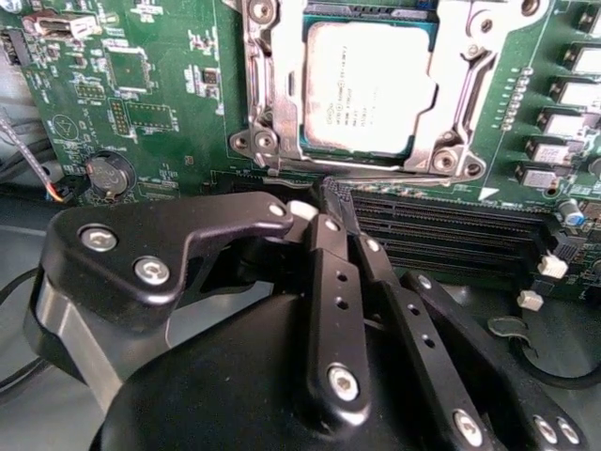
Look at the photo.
what depth is the surface at column 51, row 334 at
Report lengths in millimeters. Looks like 76 mm.
what depth is the surface at column 53, row 198 at
Report lengths in millimeters. Looks like 171 mm.
what depth is the surface at column 253, row 163 at
Report lengths in millimeters. Looks like 161 mm.
what depth is the surface at column 484, row 132 at
Report lengths in millimeters. Looks like 135 mm.
what depth is the surface at column 217, row 151 at
Report lengths in millimeters. Looks like 161 mm.
what depth is the surface at column 349, row 281 at
Report lengths in millimeters. Looks like 96 mm.
Could you estimate how far the surface at column 53, row 286 is from the camera? Report lengths in millimeters. Roughly 72 mm.
Distance between the surface at column 484, row 132 and the surface at column 217, row 151 please
Report lengths in millimeters. Looks like 106 mm.
